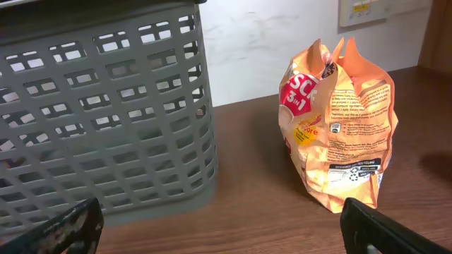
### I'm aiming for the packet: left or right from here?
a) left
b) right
b

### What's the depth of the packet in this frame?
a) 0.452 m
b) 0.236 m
b

